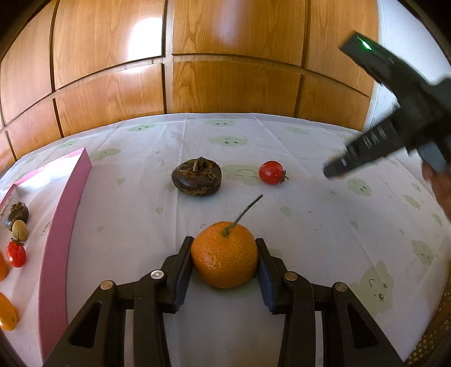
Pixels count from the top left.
If a photographer sorted just the tomato at pixel (271, 172) and the orange at pixel (224, 260) into near and far layers, would the tomato at pixel (271, 172) go in the background or the foreground? Answer in JSON.
=> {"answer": "the background"}
Assuming the lens faces north, is the tomato at pixel (271, 172) east or west of the dark fruit at pixel (196, 177)? Answer in JSON.
=> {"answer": "east"}
In a depth visualization where nearer surfaces are drawn brighter, which would appear darker, the thin green stem at pixel (229, 227) or the tomato at pixel (271, 172)? Answer in JSON.
=> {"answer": "the tomato"}
Which statement about distance from the camera is true: the dark fruit at pixel (196, 177) is nearer or the orange at pixel (224, 260) is nearer? Answer in JSON.
=> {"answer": "the orange is nearer"}
